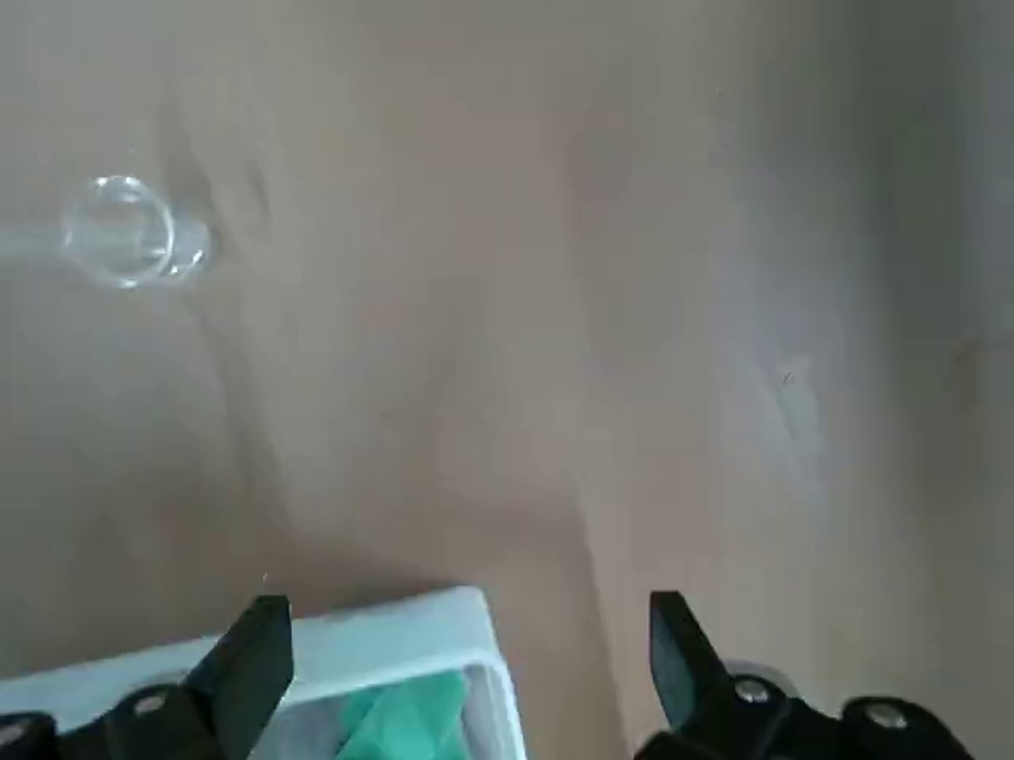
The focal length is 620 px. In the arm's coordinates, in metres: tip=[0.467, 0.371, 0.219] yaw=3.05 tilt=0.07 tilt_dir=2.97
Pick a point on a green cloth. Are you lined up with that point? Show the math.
Green cloth: at (409, 719)
Spot straight below the gripper: (469, 430)
Offset right in the picture ≈ -0.038 m
Offset up in the picture ≈ -0.163 m
Picture right, in the arm's axes = (cos(yaw), sin(yaw)) = (cos(3.05), sin(3.05)) = (-0.996, 0.091)
Picture up, in the arm's axes = (-sin(yaw), cos(yaw)) = (-0.091, -0.996)
Move = offset right · picture right + offset up · picture up = -0.038 · (-0.996, 0.091) + (-0.163) · (-0.091, -0.996) = (0.053, 0.159) m
Goal = tip + move = (0.467, 0.371) + (0.053, 0.159) = (0.520, 0.530) m
Length of the move = √(0.053² + 0.159²) = 0.168 m
Lined up (within 0.02 m)? 0.168 ≥ 0.02, so no
